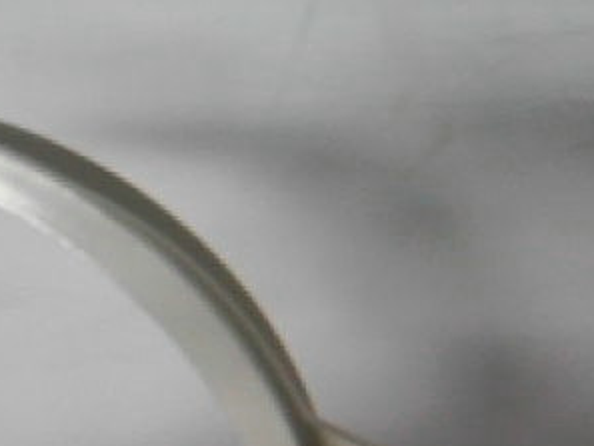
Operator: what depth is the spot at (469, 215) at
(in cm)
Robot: 20.0 cm
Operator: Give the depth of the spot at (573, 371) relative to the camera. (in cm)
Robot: 20.0 cm
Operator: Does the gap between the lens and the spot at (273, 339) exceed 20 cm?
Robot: no
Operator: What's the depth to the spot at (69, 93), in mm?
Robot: 201 mm
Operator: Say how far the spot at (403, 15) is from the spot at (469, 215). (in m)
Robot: 0.042 m
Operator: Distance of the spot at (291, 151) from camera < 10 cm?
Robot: no
